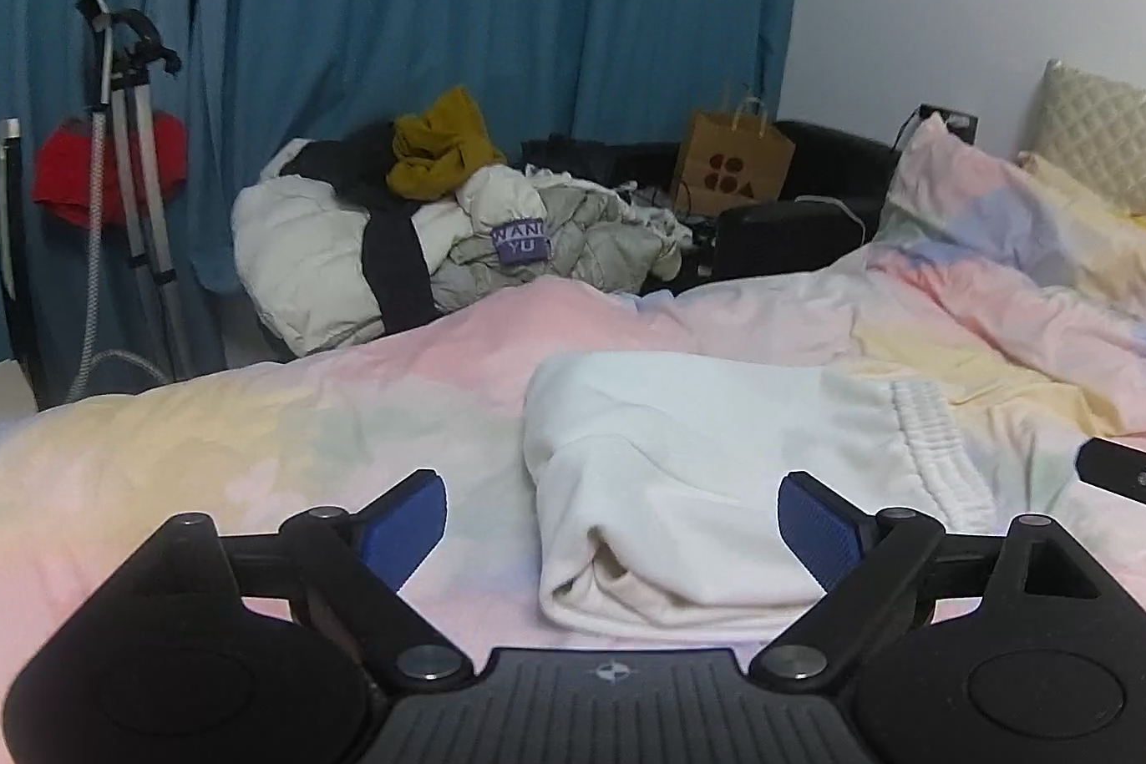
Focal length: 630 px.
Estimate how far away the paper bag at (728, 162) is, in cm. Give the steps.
True size: about 30.7 cm
Edge pixels: (677, 162), (789, 162)
Size in the image = 789 - 677 = 112 px
Depth = focal length * true size / size in the image = 630 * 30.7 / 112 = 172.7 cm
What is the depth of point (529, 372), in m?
0.579
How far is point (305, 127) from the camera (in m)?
1.356
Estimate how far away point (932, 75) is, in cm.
141.2
